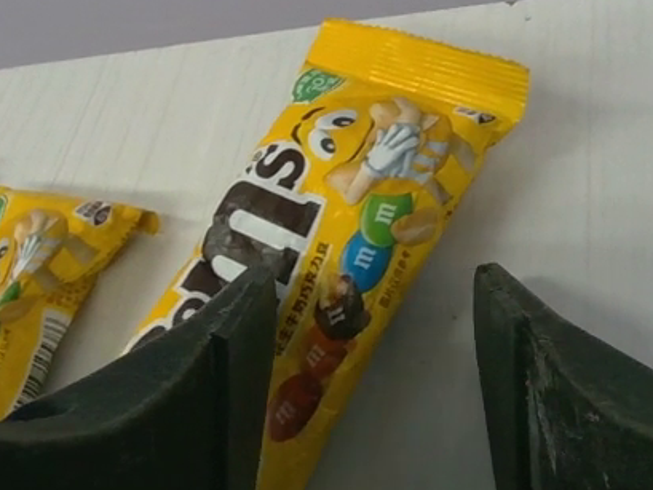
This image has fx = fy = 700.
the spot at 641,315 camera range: 14 centimeters
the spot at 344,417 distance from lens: 15 centimeters
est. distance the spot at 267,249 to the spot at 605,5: 11 centimeters
